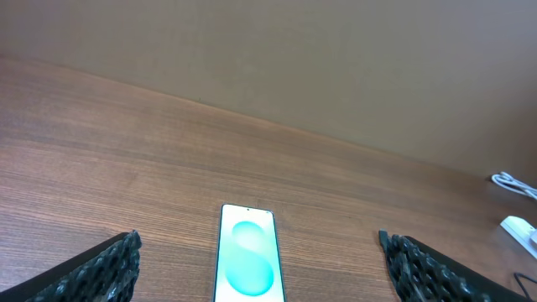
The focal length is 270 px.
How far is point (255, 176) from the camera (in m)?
0.43
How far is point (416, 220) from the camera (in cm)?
47.3
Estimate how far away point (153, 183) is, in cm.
34.7
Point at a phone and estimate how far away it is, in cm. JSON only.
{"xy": [248, 279], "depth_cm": 26.7}
